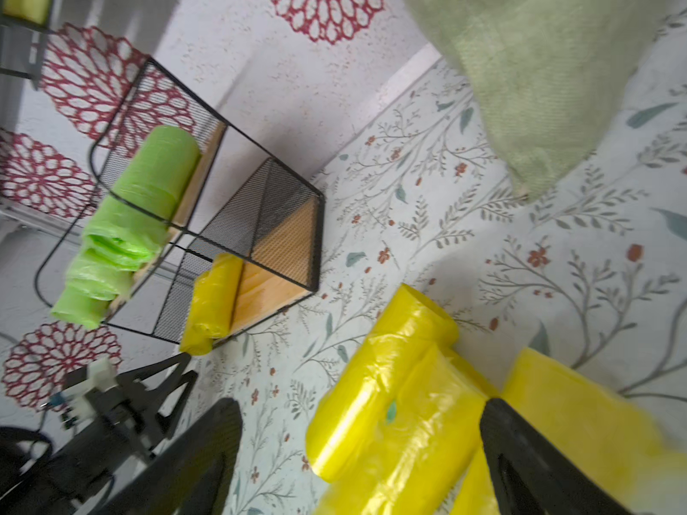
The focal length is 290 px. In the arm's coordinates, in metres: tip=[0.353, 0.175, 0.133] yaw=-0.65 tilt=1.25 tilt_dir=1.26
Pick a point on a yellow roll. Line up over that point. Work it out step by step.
Yellow roll: pixel (402, 478)
Going straight down, the gripper lands at: (513, 447)
Offset right in the image ≈ -0.042 m
Offset up in the image ≈ -0.014 m
Image right, in the arm's axes = (cos(yaw), sin(yaw)) = (cos(-0.65), sin(-0.65)) = (0.796, -0.605)
Image up, in the arm's axes = (-sin(yaw), cos(yaw)) = (0.605, 0.796)
Move = offset right × image right + offset up × image up = -0.042 × (0.796, -0.605) + (-0.014) × (0.605, 0.796) = (-0.042, 0.014) m
Goal = tip + move = (0.353, 0.175) + (-0.042, 0.014) = (0.311, 0.189) m
Length of the move = √((-0.042)² + 0.014²) = 0.044 m
Lined up before the move (within 0.02 m)? 0.044 ≥ 0.02, so no
